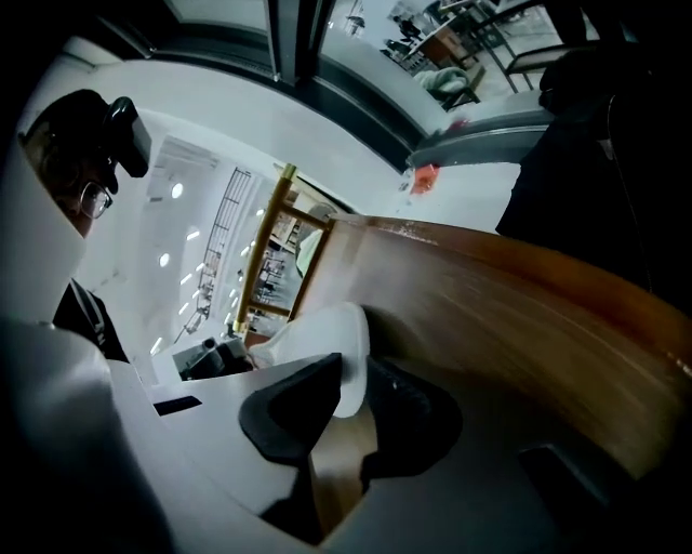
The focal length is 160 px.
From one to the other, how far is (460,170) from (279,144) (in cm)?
64.8

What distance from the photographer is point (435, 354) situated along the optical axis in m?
0.078

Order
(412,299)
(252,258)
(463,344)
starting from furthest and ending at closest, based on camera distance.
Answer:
(252,258), (412,299), (463,344)

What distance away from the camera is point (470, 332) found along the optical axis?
6.5cm

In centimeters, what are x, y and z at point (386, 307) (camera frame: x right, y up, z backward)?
(2.5, -2.4, -12.1)

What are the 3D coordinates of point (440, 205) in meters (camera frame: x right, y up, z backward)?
(0.275, 0.222, -0.456)

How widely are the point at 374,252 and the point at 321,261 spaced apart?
0.174 m

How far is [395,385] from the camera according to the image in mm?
71

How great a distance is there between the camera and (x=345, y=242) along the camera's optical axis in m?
0.239

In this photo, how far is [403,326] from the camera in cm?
10.1

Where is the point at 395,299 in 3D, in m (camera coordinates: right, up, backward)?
(0.031, -0.017, -0.116)

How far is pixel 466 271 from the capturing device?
0.246 ft

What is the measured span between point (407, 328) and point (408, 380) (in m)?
0.036

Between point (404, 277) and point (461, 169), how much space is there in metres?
0.559

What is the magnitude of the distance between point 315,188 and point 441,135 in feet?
2.386

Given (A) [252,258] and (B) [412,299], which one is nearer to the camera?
(B) [412,299]

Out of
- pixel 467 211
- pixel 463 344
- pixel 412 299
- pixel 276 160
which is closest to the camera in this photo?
pixel 463 344

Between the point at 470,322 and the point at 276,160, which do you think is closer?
the point at 470,322

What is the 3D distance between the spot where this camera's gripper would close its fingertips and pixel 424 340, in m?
0.055

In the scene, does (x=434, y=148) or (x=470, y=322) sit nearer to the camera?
(x=470, y=322)

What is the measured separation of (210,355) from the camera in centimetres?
14.6

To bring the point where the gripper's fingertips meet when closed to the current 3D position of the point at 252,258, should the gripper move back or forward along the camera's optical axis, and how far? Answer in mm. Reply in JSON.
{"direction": "forward", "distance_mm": 195}

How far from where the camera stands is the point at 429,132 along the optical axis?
58.8 centimetres

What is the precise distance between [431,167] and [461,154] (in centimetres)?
13.4

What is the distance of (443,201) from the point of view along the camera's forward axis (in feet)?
1.468

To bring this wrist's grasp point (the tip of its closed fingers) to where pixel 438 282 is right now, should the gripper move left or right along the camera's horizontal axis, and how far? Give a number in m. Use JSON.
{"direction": "right", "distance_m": 0.057}

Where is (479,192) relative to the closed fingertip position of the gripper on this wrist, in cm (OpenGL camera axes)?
(34.8, 27.8, -24.1)
